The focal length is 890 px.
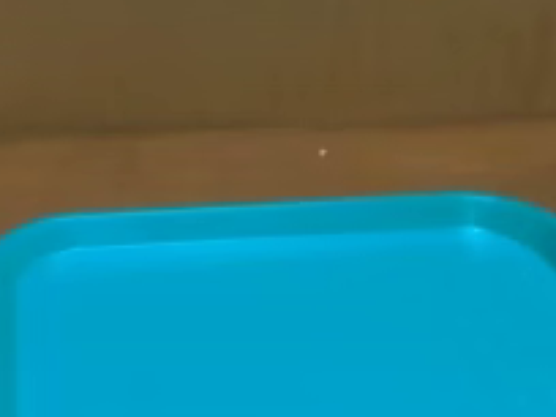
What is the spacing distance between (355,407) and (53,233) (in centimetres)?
17.8

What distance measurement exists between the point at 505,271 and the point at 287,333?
129 millimetres

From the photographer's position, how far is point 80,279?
432 mm

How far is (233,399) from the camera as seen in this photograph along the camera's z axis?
36.6 cm

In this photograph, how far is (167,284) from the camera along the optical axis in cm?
43.8

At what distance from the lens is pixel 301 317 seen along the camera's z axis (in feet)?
1.389

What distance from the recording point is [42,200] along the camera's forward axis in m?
0.510

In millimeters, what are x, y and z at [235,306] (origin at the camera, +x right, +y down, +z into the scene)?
(-22, 47, 427)

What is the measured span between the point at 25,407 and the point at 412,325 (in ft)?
0.600

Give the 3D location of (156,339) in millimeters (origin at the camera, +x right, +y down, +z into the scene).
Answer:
(-55, 59, 396)

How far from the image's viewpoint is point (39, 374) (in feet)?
1.199

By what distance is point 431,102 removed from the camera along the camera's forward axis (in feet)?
2.143

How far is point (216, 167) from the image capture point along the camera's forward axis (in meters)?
0.569

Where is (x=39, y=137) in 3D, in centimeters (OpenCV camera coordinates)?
(-16.2, -4.9, 58.9)

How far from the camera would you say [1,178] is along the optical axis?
0.531 m

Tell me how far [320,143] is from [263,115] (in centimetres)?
4.7
